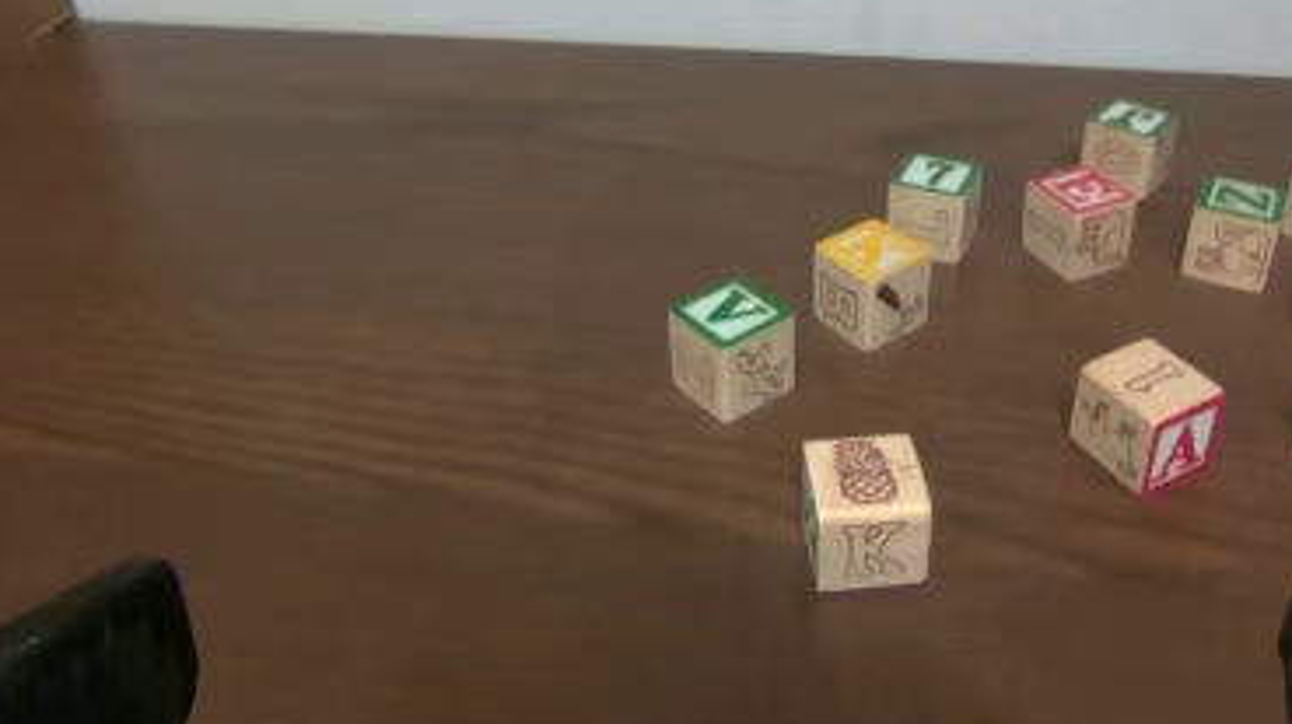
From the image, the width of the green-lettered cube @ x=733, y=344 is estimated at 4.5 cm.
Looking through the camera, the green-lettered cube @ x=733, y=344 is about 35.7 cm away.
